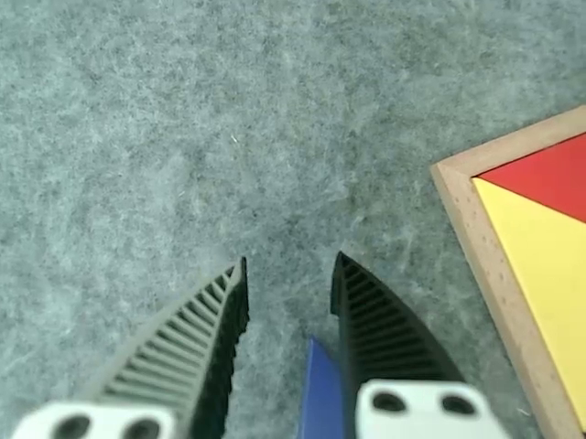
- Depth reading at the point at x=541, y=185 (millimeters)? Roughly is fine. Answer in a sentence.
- Judging by eye, the point at x=541, y=185 is 153 millimetres from the camera.
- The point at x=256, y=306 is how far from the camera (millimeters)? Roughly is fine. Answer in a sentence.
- The camera depth at the point at x=256, y=306 is 155 millimetres.
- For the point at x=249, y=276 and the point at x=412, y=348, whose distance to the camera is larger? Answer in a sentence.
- Of the point at x=249, y=276 and the point at x=412, y=348, the one farther from the camera is the point at x=249, y=276.
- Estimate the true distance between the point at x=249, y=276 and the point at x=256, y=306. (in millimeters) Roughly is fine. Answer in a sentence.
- distance from the point at x=249, y=276 to the point at x=256, y=306 is roughly 12 millimetres
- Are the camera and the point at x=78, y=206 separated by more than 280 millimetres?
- nope
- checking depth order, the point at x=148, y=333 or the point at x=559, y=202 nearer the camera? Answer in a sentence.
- Of the point at x=148, y=333 and the point at x=559, y=202, the camera is closer to the point at x=148, y=333.
